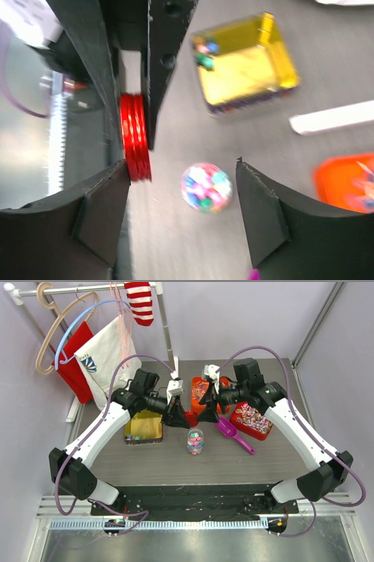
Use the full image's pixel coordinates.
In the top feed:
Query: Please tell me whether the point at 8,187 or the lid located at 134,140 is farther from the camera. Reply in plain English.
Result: Between the point at 8,187 and the lid located at 134,140, the one lying at greater depth is the point at 8,187.
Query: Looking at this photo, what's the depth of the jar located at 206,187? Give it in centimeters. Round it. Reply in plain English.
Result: The camera sees the jar located at 206,187 at a depth of 35 cm.
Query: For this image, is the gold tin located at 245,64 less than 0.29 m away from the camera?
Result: nope
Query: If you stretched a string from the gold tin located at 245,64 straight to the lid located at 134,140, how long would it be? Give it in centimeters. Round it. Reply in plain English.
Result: The gold tin located at 245,64 and the lid located at 134,140 are 41 cm apart.
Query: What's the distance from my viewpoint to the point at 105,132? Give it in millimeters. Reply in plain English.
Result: Along the camera's viewing axis, the point at 105,132 is 496 mm out.
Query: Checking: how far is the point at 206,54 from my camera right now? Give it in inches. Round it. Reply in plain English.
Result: From where the picture was taken, the point at 206,54 is about 19 in away.
